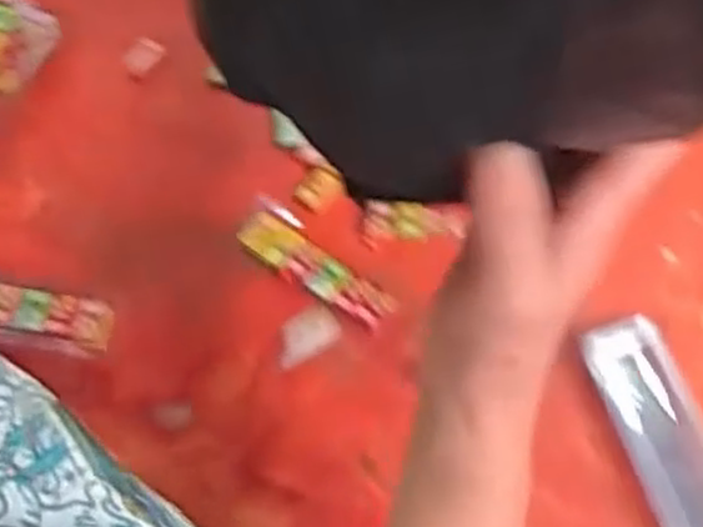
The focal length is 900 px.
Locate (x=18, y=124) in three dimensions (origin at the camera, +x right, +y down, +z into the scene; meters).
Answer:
(-0.226, -0.094, 0.602)

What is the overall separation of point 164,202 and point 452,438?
327 mm

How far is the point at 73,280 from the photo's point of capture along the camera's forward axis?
560 mm

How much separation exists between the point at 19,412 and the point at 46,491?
0.029 m

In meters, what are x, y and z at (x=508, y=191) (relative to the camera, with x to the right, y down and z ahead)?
(0.049, -0.023, 0.286)

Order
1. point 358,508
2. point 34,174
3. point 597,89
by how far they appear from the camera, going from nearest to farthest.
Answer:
point 597,89 → point 358,508 → point 34,174

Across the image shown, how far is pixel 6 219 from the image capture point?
575 millimetres

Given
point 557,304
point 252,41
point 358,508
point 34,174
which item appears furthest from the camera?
point 34,174

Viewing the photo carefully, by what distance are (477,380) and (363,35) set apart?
12.1cm

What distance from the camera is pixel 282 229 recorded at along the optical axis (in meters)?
0.568

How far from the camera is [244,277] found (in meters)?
0.560

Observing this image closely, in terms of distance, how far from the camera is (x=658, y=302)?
567mm

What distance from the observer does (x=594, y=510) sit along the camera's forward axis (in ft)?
1.720

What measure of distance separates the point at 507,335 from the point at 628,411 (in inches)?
10.81

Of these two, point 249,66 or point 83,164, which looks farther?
point 83,164

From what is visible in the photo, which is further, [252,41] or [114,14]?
[114,14]

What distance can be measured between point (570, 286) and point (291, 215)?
29.6 cm

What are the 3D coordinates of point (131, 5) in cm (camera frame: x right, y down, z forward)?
(-15.2, -17.9, 62.0)

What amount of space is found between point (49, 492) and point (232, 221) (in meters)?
0.288

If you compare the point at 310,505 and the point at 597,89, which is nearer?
the point at 597,89

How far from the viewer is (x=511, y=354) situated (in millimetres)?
296

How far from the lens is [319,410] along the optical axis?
1.786 feet

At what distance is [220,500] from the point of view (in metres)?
0.529
